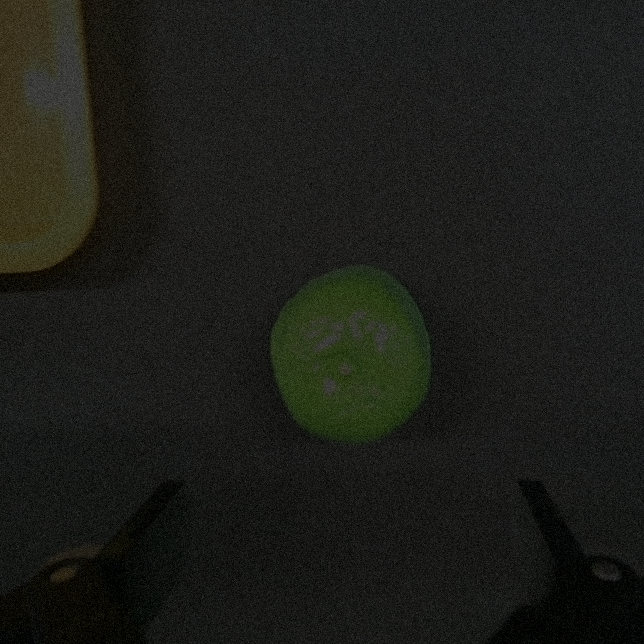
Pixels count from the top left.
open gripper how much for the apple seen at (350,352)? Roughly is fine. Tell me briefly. Somewhere near 0.07 meters.
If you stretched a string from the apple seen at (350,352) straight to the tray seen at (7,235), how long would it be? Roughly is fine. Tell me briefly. I get 0.19 meters.
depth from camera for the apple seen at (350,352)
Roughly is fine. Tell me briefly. Maybe 0.21 meters.
